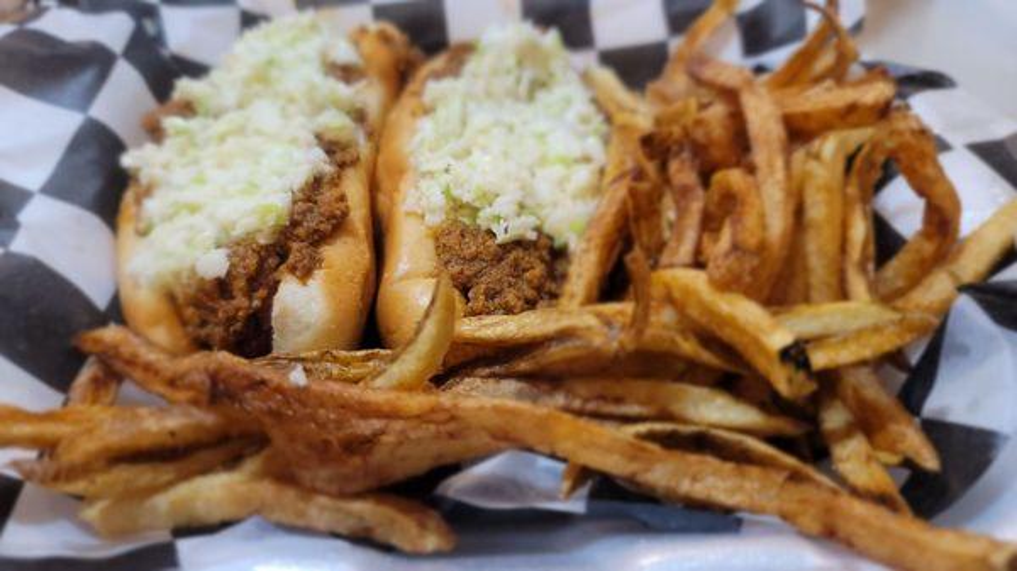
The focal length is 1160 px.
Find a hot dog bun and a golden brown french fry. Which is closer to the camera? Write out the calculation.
Hot dog bun: at (341, 251), depth: about 33.8 cm
Golden brown french fry: at (273, 507), depth: about 26.9 cm
Comparison: 26.9 < 33.8
Closer: golden brown french fry
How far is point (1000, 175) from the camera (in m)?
0.33
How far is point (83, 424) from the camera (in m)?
0.28
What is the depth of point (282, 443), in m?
0.27
